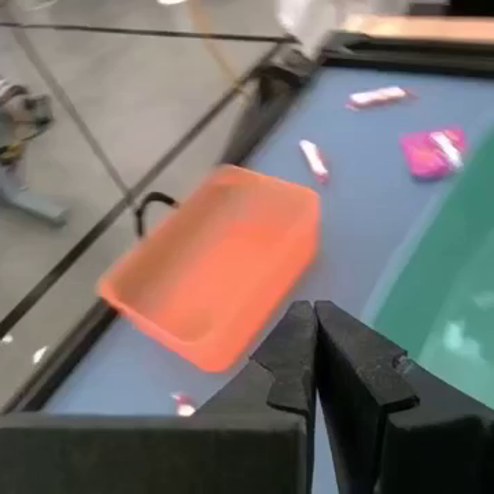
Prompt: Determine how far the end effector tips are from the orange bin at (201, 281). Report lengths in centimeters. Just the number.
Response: 34.5

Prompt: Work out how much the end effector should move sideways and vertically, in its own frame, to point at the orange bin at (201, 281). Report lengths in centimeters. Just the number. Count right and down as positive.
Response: -8.0, 12.5

